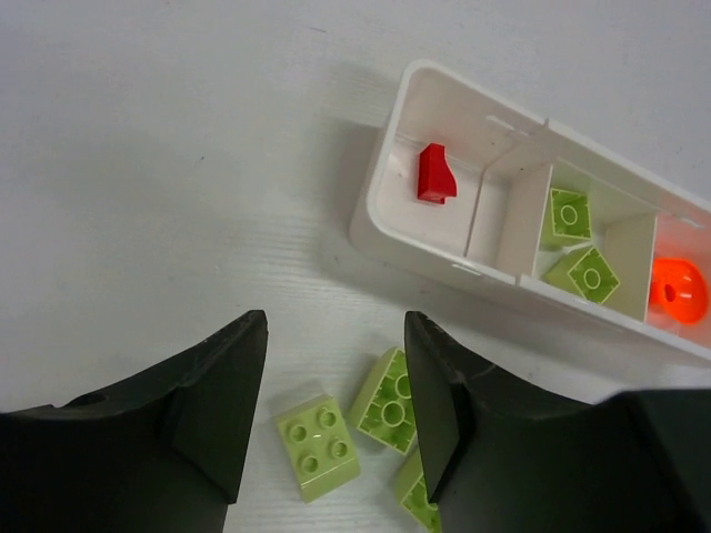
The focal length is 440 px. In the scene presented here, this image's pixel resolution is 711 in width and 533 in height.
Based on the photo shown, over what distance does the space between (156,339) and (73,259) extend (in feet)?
0.181

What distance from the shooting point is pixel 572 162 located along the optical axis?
0.854 feet

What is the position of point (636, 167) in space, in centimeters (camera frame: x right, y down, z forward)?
(16.4, -6.2, 25.4)

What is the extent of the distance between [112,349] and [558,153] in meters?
0.265

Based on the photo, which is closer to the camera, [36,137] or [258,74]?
[36,137]

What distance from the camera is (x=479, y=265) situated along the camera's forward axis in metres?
0.212

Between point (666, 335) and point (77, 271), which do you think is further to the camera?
point (666, 335)

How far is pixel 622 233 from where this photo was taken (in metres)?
0.300

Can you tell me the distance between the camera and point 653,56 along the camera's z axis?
1.228 ft

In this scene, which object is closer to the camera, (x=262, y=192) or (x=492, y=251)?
(x=262, y=192)

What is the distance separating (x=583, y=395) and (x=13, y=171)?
0.357m

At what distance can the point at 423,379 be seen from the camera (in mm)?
117

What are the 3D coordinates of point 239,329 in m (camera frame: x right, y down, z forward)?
(-0.033, 0.016, 0.122)

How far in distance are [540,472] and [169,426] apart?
0.058m

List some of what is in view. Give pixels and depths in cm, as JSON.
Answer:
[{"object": "tray", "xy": [383, 229], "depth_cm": 19.9}]

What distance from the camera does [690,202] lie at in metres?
0.266

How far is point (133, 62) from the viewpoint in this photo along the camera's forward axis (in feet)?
0.770

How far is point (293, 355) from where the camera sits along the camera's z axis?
0.777ft
